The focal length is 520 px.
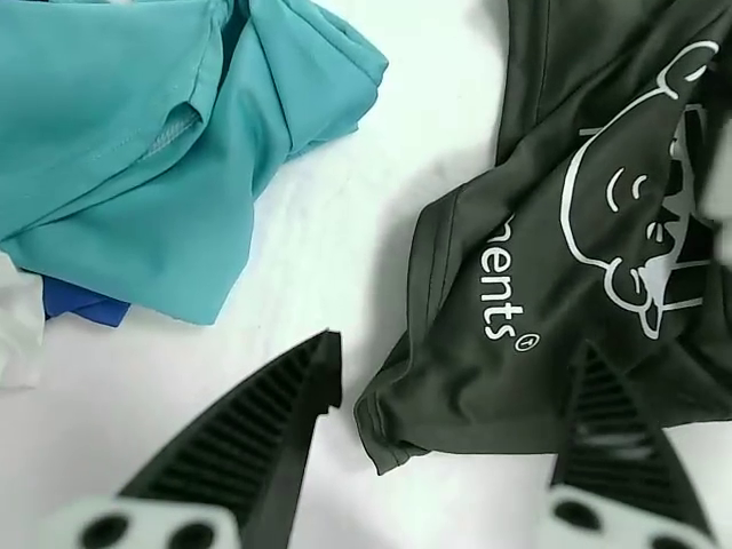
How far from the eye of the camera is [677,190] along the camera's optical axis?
25.6cm

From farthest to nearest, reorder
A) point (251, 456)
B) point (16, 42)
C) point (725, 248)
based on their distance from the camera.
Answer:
point (725, 248), point (16, 42), point (251, 456)

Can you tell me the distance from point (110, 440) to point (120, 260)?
0.341 ft

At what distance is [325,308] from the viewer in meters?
0.266

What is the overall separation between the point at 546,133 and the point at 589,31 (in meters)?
0.055

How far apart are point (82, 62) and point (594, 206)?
0.768ft

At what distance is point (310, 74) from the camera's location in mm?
215

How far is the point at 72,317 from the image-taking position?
0.267 meters

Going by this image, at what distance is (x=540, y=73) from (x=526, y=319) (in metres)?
0.123

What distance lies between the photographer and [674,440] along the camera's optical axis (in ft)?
0.868

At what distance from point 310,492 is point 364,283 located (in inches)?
4.38

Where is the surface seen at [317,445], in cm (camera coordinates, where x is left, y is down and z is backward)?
(2.5, 8.8, -26.6)

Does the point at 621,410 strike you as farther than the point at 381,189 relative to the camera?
No

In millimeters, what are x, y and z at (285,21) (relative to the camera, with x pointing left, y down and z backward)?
(33, -104, -214)

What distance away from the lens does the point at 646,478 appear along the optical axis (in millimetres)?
82

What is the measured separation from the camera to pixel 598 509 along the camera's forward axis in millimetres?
75

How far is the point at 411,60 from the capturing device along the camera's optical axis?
265 millimetres

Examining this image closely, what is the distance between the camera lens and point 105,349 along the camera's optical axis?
268 millimetres

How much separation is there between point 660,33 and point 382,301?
188mm

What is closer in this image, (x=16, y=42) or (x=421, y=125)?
(x=16, y=42)

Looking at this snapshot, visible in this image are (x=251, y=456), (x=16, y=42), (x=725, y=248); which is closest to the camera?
(x=251, y=456)

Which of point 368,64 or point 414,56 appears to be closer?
point 368,64

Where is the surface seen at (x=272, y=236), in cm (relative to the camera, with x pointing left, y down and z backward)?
(4.8, -2.0, -26.6)
